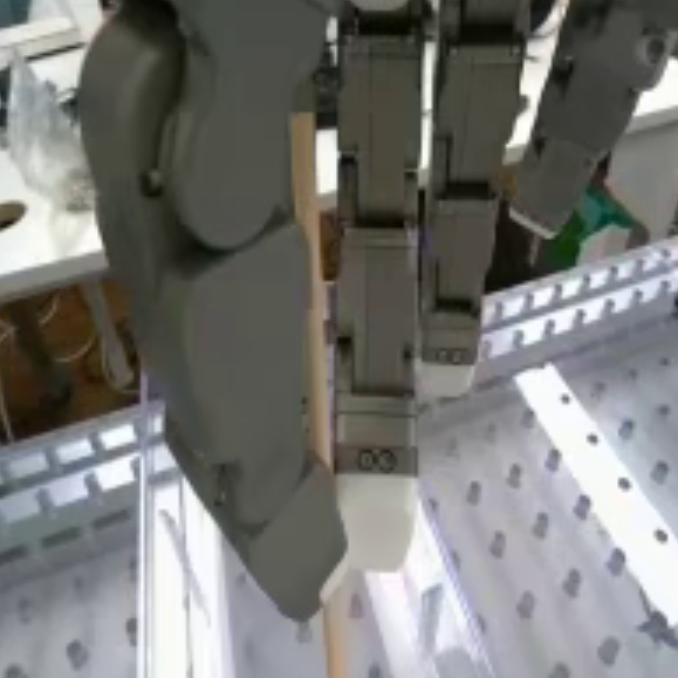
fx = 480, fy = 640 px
Tell me the distance between the camera and the spot at (x=605, y=567).
Options: 16 centimeters | 23 centimeters | 11 centimeters
23 centimeters
Roughly how far is the spot at (x=504, y=251) from the spot at (x=40, y=493) in the actual scene?
Options: 173 centimeters | 86 centimeters
86 centimeters
Could you estimate how far the spot at (x=595, y=563) is from the camera?
Options: 23 centimeters | 11 centimeters | 104 centimeters | 49 centimeters
23 centimeters
From where this photo was taken, how far away is the spot at (x=676, y=296)?
Options: 34 centimeters | 68 centimeters
34 centimeters
